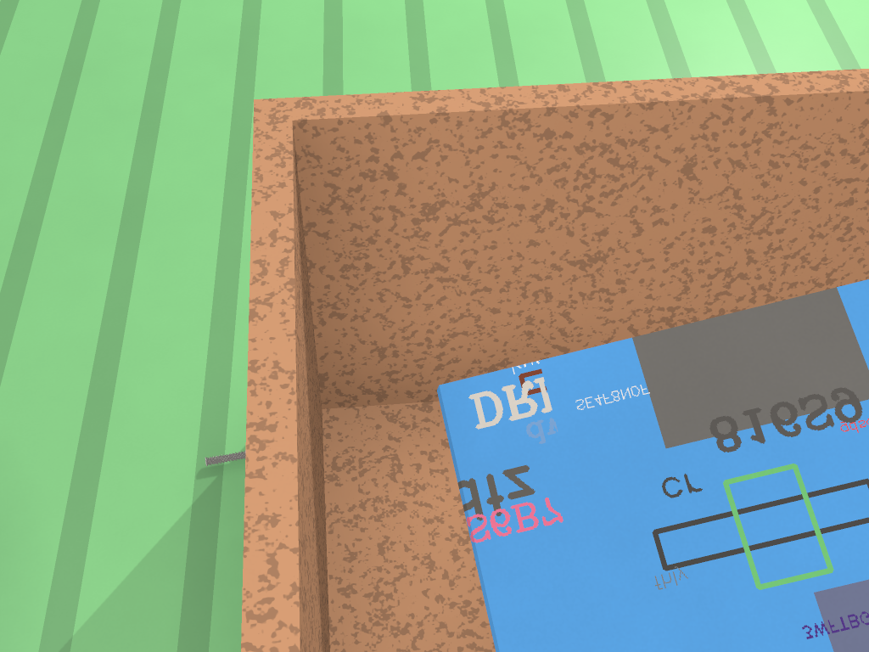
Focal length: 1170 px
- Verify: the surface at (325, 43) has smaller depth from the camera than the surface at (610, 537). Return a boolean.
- false
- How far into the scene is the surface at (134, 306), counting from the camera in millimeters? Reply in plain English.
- 424 millimetres, roughly.
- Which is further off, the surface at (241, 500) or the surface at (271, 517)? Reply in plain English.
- That would be the surface at (241, 500).
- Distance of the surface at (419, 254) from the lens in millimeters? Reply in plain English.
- I'd estimate 341 millimetres.
